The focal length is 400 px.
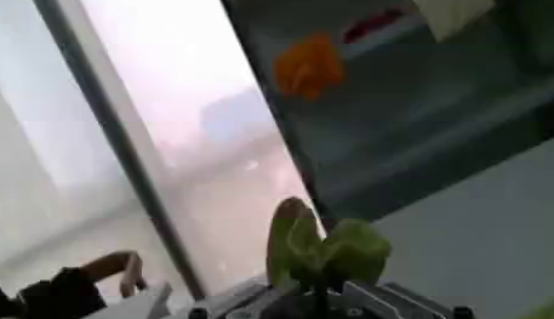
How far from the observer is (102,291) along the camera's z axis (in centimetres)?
184.0

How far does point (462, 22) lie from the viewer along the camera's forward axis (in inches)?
44.10

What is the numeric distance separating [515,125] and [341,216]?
758 mm

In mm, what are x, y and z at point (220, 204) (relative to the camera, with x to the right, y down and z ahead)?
(-256, 205, 1824)

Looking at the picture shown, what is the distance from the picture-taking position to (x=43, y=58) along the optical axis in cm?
176.5

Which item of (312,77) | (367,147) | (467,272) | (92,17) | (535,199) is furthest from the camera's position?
(92,17)

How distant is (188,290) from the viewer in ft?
6.191

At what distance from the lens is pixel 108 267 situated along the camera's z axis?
67.77 inches

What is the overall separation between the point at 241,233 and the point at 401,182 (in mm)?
758

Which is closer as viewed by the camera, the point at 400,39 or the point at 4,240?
the point at 400,39

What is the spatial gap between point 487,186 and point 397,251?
0.602 ft

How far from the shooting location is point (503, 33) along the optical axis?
4.864 feet

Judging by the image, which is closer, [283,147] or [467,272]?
[467,272]

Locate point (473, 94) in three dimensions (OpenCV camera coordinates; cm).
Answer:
(75.5, -25.0, 150.8)

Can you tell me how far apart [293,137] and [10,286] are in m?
1.534

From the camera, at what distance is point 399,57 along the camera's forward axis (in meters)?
1.494

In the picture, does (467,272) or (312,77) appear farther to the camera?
(312,77)

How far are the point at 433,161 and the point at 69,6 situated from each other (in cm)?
161.9

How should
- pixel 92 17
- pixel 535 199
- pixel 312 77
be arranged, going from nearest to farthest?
pixel 535 199 → pixel 312 77 → pixel 92 17

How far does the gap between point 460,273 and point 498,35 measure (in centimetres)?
138.9

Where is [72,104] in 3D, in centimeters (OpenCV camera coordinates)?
(-89.4, -23.7, 179.1)

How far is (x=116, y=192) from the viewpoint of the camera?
1.841 metres

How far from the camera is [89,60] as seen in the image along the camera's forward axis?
176.2cm
